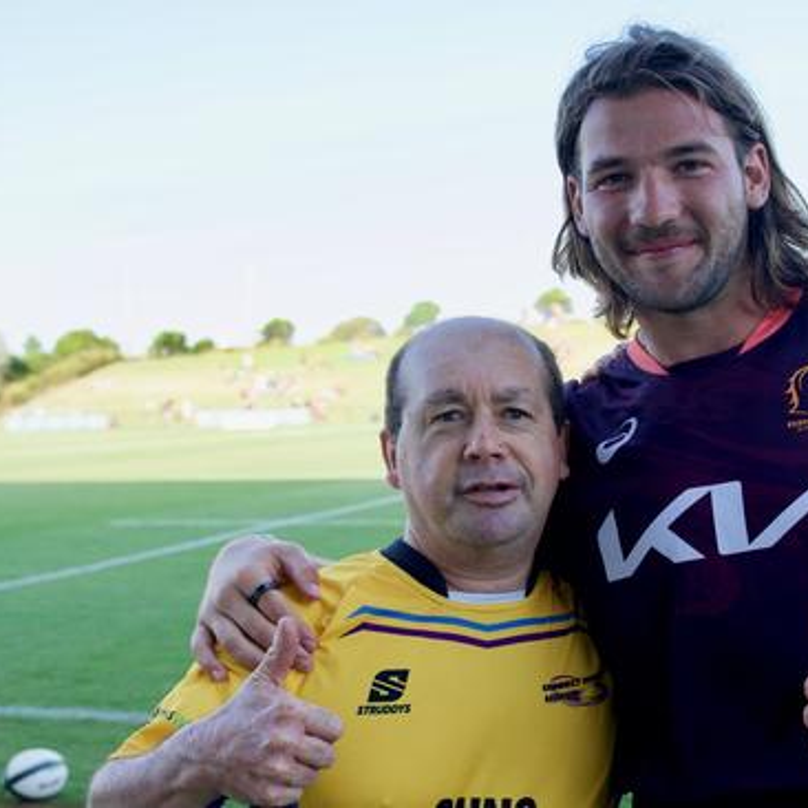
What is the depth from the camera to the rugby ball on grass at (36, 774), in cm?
475.0
